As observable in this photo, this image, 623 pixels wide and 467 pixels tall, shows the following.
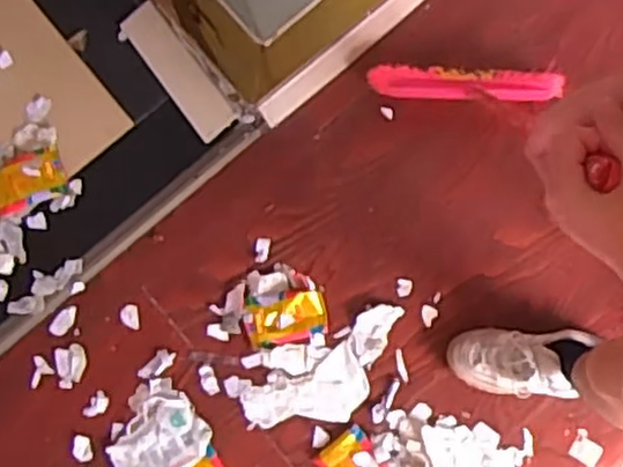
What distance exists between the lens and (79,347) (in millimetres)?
1344

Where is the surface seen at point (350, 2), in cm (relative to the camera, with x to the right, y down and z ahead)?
(6.8, -39.7, 134.9)

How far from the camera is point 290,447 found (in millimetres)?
1289

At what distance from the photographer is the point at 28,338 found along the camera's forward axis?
1.363 meters

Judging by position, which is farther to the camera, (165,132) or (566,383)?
(165,132)

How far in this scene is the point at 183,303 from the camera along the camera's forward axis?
1.345 metres

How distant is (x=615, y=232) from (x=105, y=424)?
3.464 feet

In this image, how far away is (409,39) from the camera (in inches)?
55.41

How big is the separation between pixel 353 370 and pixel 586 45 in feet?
2.411

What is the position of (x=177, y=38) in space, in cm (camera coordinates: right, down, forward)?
(-24.2, -35.1, 142.5)

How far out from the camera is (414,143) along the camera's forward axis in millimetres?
1375

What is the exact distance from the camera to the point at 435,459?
1.256 m

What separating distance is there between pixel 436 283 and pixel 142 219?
1.718 feet

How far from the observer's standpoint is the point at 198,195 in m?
1.382

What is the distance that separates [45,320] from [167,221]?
0.268m

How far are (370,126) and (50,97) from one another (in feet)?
1.928

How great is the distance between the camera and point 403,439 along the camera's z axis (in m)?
1.274

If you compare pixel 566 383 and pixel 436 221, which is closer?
pixel 566 383

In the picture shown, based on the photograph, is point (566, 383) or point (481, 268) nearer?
point (566, 383)

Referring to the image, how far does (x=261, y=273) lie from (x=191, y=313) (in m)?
0.137

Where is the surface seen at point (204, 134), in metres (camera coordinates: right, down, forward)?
(-0.192, -0.177, 1.410)
